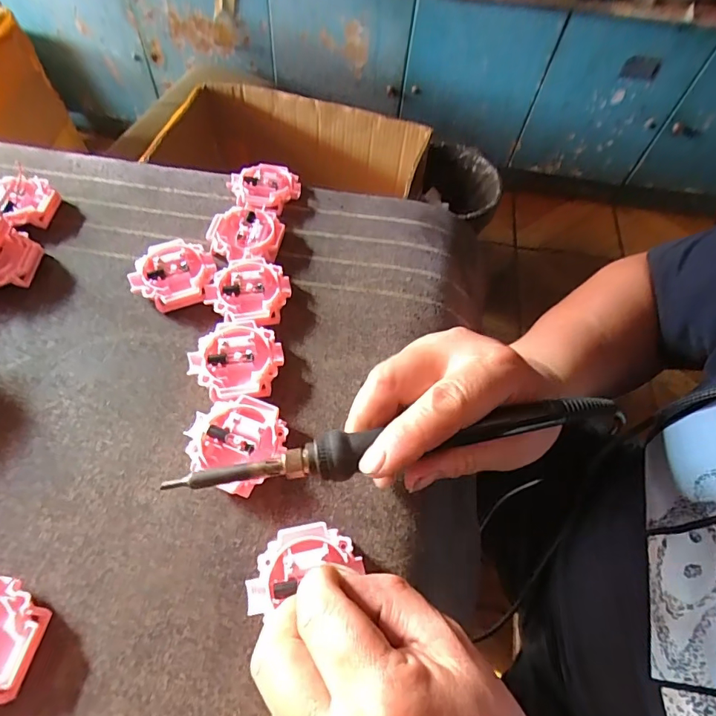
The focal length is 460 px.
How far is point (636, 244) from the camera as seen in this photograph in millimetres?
1437

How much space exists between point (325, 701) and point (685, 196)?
1.648m

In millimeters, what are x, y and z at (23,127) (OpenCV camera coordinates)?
(-712, -490, 986)

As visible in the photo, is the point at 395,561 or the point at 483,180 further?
the point at 483,180

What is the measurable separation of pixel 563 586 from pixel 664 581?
0.131 meters

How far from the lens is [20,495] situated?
247 mm

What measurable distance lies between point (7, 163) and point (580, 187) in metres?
1.404

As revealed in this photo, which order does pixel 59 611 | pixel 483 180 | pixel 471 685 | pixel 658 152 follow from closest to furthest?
pixel 471 685, pixel 59 611, pixel 483 180, pixel 658 152

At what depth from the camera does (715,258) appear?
30.3 centimetres

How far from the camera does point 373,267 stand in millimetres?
341

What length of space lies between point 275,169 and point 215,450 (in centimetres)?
23.9

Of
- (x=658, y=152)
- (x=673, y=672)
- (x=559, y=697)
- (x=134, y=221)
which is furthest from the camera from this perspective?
(x=658, y=152)

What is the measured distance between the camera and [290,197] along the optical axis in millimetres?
365

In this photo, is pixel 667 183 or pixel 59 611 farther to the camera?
pixel 667 183

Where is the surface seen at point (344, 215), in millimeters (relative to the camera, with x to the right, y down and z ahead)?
(-11, -113, 368)

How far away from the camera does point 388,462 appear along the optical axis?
0.189 meters

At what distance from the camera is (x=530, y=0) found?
3.339ft

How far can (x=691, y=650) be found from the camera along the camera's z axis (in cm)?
24.4

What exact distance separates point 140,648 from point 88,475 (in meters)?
0.093

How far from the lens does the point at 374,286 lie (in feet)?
1.086

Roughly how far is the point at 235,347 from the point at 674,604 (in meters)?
0.295

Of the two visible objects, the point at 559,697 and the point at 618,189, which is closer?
the point at 559,697

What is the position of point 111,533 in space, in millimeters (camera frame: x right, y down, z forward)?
(-128, 91, 240)
